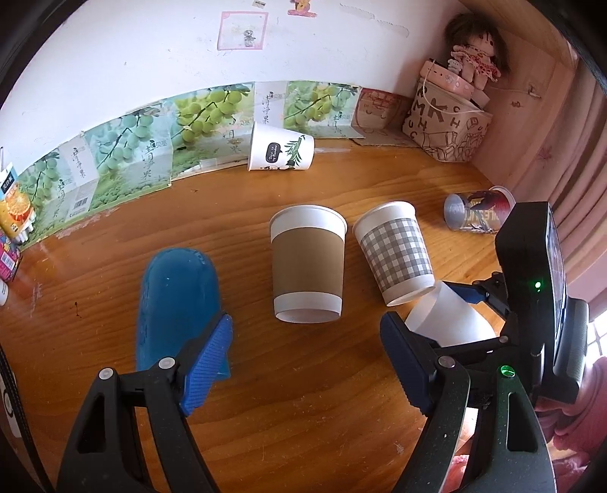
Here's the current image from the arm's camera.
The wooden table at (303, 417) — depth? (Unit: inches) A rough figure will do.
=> approximately 6 inches
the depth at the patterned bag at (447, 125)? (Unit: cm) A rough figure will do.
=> approximately 37 centimetres
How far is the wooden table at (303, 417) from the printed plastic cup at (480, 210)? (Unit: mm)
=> approximately 331 millimetres
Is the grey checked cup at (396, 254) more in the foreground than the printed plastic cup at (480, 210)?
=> yes
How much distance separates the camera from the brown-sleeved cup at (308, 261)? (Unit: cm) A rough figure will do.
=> approximately 17 centimetres
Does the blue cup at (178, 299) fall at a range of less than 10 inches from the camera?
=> yes
